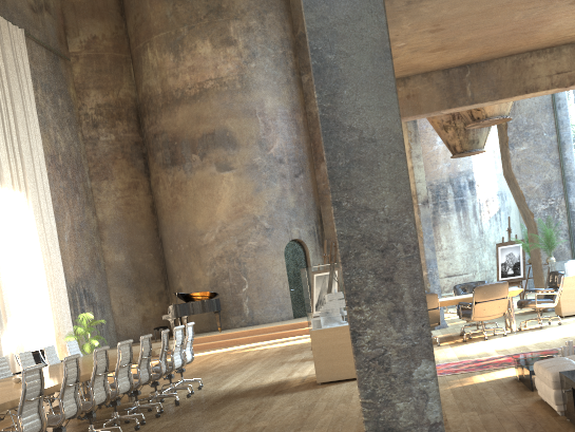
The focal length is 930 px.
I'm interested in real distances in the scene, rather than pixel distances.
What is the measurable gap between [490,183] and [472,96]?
14.2 meters

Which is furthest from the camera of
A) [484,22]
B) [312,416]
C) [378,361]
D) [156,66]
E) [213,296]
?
[156,66]

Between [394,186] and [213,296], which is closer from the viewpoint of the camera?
[394,186]

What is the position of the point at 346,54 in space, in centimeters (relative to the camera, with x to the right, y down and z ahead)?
(32, -87, 536)

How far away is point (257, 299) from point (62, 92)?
26.3 ft

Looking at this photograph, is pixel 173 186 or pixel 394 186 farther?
pixel 173 186

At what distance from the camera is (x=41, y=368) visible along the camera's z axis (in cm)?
783

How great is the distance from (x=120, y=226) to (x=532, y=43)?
57.7ft

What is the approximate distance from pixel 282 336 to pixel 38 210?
22.7ft

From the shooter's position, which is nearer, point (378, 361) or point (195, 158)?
point (378, 361)

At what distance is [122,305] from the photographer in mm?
27469

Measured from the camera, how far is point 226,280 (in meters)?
26.8

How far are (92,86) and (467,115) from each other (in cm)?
1404

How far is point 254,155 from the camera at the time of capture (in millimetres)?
27040

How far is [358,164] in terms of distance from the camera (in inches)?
209

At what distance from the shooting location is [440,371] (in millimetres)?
11508

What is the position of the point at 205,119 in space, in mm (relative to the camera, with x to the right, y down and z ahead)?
(-2360, -2692, 27061)

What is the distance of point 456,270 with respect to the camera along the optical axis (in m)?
26.0

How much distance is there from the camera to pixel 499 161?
27.1 meters

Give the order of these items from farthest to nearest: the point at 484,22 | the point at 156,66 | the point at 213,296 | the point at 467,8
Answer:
the point at 156,66
the point at 213,296
the point at 484,22
the point at 467,8

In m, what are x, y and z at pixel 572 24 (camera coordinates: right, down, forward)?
(3.33, -2.19, 11.70)

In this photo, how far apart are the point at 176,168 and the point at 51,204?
193 inches

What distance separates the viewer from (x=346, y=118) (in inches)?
210
